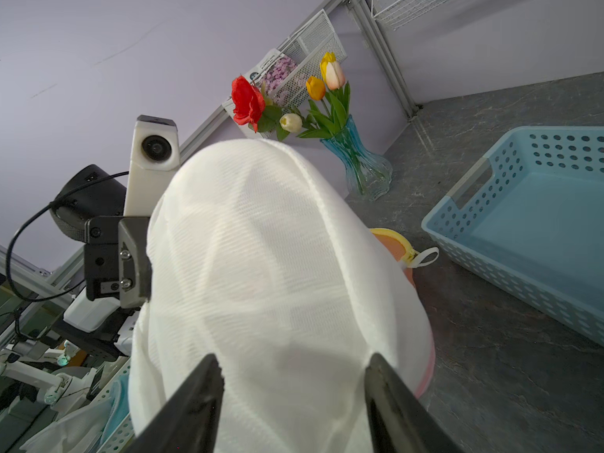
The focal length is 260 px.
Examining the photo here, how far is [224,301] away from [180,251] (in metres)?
0.03

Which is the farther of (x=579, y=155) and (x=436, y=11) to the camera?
(x=436, y=11)

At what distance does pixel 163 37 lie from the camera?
1.836 feet

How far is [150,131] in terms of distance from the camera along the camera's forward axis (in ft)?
0.59

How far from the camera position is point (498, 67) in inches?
23.42

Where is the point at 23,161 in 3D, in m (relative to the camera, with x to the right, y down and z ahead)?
(-0.573, -0.124, 0.509)

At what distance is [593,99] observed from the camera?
456mm

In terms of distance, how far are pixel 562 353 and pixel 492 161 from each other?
0.25 metres

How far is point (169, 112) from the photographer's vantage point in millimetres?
595

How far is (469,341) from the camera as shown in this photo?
35.4 cm

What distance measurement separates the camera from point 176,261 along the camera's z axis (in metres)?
0.12

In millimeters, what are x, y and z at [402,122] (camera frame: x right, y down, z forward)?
(330, -320, 874)

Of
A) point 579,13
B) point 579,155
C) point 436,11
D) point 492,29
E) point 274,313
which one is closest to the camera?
point 274,313

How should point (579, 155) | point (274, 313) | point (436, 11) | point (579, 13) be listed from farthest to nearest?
point (436, 11) > point (579, 13) > point (579, 155) > point (274, 313)

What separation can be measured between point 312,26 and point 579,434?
2.370 feet

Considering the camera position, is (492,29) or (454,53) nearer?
(492,29)

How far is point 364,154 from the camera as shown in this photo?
630 millimetres

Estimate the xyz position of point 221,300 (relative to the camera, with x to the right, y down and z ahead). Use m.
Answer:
(-0.036, 0.031, 0.116)

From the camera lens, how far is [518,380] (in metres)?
0.30

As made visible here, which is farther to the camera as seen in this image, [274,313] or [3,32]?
[3,32]

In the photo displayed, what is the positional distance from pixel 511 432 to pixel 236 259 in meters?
0.35

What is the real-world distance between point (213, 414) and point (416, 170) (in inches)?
25.71

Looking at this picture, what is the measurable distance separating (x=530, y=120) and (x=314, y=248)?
615mm
